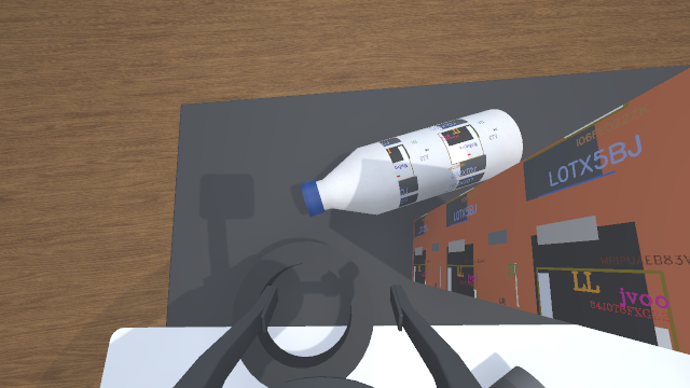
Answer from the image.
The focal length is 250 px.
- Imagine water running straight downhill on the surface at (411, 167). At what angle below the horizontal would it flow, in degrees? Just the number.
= 14
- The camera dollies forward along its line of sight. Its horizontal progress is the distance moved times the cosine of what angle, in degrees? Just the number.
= 75
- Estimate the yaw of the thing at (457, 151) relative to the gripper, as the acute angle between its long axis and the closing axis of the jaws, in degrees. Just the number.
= 18
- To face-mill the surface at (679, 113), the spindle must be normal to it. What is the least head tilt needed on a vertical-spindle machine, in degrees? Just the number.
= 90
